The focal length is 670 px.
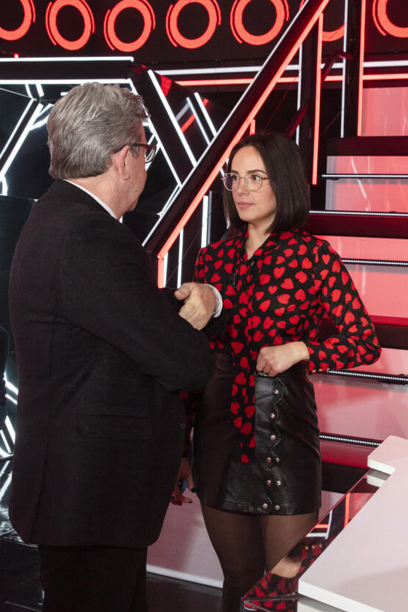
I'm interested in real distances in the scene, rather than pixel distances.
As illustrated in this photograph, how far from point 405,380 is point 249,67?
5.02 m

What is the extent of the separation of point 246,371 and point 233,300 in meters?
0.21

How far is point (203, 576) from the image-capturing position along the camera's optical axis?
3037 mm

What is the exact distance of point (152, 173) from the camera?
4673mm

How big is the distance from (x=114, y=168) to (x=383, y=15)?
5.74m

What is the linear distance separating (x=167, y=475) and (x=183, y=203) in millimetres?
1415

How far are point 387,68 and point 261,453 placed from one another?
5.33 meters

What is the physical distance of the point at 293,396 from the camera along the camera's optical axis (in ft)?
6.07

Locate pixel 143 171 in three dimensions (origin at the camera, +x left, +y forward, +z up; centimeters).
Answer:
(14, 158, 31)

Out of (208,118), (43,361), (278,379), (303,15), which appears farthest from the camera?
(208,118)

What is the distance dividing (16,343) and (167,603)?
5.83 feet

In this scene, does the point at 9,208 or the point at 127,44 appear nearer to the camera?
the point at 9,208

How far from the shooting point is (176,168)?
458 centimetres

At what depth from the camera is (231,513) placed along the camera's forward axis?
6.13 feet

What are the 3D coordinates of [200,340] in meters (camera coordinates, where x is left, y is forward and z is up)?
(0.01, 1.47, -0.07)

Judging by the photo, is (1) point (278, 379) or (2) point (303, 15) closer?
(1) point (278, 379)

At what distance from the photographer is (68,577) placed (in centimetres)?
153

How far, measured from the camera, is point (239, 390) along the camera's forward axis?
6.22ft

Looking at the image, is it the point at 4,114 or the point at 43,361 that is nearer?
the point at 43,361

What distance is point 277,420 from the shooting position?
1818 millimetres

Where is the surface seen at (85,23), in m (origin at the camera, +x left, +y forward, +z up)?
(1.32, 7.51, 3.14)

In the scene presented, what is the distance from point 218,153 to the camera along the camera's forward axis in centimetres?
289

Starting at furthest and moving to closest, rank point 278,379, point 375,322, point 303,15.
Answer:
1. point 303,15
2. point 375,322
3. point 278,379
